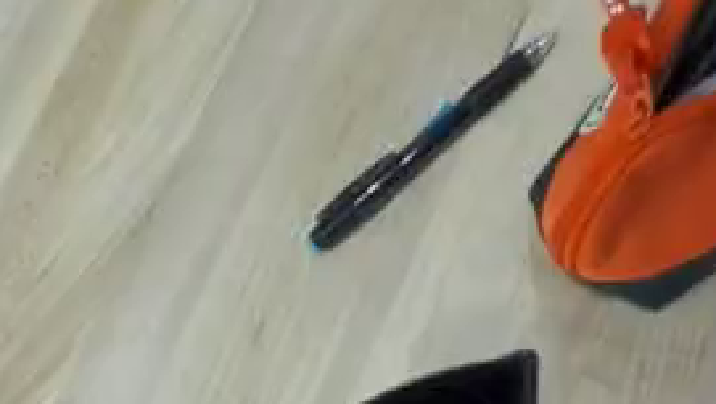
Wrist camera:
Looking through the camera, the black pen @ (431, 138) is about 441 mm away.
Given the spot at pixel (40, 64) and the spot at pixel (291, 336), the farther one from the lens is the spot at pixel (40, 64).
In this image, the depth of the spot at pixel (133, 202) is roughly 501 mm.
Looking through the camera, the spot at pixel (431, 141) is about 441 mm away.
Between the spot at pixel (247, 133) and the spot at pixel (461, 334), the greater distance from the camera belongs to the spot at pixel (247, 133).
